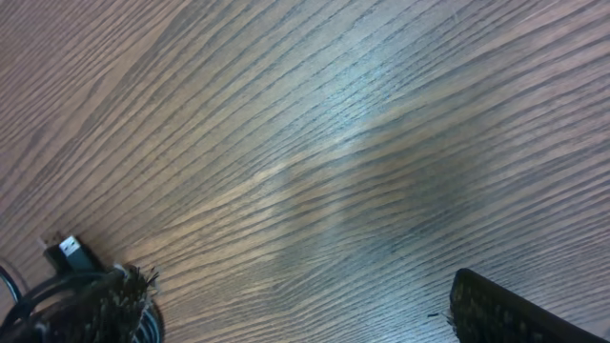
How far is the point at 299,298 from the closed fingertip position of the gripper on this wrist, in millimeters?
127

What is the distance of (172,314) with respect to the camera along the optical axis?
0.784 feet

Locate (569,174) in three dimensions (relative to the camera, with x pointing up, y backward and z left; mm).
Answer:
(-2, -161, -141)

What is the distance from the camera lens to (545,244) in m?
0.169

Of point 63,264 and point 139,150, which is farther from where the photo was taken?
point 63,264

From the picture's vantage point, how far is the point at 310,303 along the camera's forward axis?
20.9 cm

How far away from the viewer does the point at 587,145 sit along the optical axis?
158 mm

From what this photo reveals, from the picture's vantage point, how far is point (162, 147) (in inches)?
8.67

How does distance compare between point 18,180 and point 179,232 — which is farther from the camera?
point 18,180

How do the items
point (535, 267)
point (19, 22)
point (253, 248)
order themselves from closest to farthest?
point (535, 267) → point (253, 248) → point (19, 22)

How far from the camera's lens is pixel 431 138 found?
0.577 feet

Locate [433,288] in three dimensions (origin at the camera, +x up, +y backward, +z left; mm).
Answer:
(-72, -187, -80)

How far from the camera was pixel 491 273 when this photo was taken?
17.8cm

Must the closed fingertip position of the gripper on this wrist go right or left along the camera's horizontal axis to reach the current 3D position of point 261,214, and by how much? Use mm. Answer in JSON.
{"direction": "left", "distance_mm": 27}

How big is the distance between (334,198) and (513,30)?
0.132m

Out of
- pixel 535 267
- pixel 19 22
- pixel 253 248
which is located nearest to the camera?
pixel 535 267

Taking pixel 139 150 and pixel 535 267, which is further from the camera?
pixel 139 150

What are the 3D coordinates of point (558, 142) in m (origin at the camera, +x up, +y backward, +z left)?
(0.015, -0.161, -0.134)

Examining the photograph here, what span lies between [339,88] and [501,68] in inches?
3.40

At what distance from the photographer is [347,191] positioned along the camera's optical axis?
0.630ft

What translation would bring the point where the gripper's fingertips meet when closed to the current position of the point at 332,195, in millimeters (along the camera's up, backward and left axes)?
(19, -100, -19)

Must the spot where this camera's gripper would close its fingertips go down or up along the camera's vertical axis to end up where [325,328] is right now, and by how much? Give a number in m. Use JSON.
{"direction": "down", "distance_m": 0.072}

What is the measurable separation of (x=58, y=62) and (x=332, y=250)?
24.7cm

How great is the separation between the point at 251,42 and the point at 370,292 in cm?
17.6

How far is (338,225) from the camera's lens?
19.6 centimetres

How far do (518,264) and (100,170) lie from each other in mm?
290

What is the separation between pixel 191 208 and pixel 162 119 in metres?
0.066
